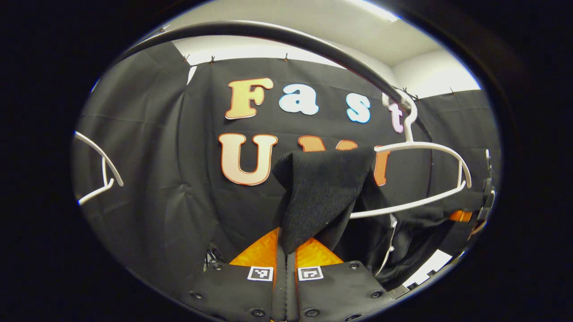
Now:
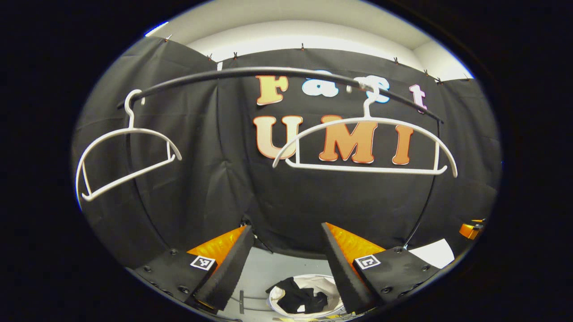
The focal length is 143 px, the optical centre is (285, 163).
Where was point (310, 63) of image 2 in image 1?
[291, 75]
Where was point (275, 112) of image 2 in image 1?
[246, 130]
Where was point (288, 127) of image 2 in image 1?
[259, 148]
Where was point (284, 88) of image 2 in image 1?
[258, 101]
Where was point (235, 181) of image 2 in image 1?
[195, 209]
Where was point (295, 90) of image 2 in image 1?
[271, 104]
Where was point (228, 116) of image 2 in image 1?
[191, 129]
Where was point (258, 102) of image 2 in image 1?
[228, 115]
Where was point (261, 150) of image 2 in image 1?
[226, 173]
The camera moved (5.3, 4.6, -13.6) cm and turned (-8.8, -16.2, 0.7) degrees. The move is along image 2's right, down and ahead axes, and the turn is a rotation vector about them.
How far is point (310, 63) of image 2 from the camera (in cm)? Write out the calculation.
Same point in image 1: (291, 75)
Lens distortion: too large to triangulate
Estimated depth ~ 77.6 cm
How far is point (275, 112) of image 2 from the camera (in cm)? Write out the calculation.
Same point in image 1: (246, 130)
Lens distortion: too large to triangulate
Estimated depth ~ 87.3 cm
